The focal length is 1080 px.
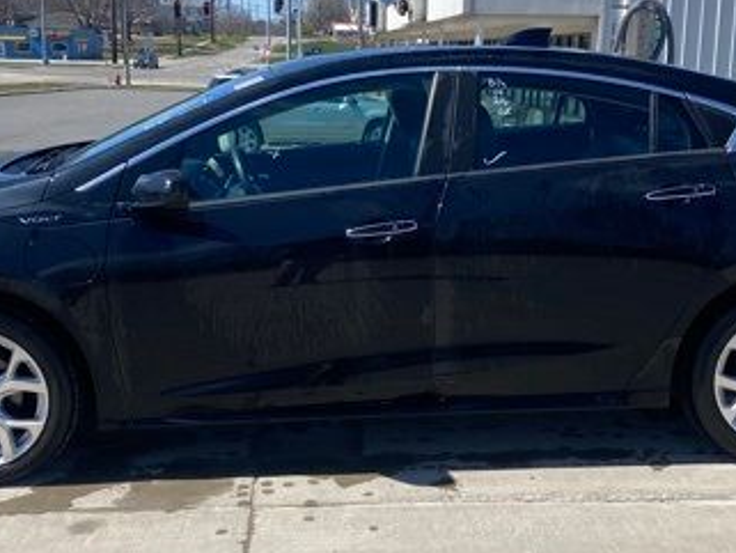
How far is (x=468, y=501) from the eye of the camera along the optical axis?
4.05m

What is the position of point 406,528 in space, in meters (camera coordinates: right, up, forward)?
(0.14, -0.90, 3.82)

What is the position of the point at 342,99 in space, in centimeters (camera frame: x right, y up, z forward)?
(-10, 69, 421)

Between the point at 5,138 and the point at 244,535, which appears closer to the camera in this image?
the point at 244,535

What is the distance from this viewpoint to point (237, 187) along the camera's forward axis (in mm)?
4082

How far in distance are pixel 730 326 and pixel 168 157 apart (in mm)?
2295

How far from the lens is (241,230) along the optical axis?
157 inches

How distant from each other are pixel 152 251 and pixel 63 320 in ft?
1.38

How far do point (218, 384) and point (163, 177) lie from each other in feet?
2.65

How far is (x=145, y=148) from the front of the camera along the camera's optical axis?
4.09 m

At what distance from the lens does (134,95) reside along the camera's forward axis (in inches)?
1740

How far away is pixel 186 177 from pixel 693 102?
6.65 feet

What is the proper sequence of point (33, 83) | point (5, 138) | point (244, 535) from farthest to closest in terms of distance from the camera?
point (33, 83) > point (5, 138) > point (244, 535)

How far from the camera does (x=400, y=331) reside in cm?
412

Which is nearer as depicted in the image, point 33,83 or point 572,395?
point 572,395

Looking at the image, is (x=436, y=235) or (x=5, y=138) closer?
(x=436, y=235)

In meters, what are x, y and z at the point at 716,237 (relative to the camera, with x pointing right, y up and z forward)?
(1.35, 0.15, 4.18)

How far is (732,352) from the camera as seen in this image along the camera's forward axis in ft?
14.2

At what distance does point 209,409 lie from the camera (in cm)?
416

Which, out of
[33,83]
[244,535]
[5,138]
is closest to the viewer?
[244,535]

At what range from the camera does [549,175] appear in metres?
4.17

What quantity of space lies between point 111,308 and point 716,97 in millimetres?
2521

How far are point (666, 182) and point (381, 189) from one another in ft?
3.67
